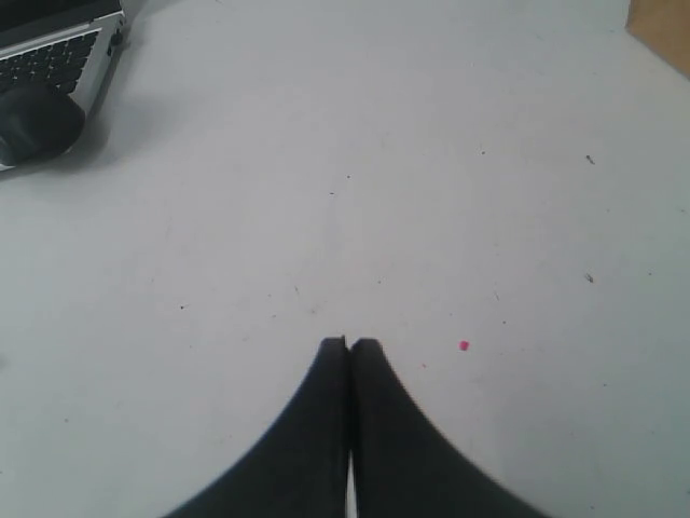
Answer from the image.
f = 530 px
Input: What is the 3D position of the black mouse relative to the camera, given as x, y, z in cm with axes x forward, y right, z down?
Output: (38.9, -21.9, -8.2)
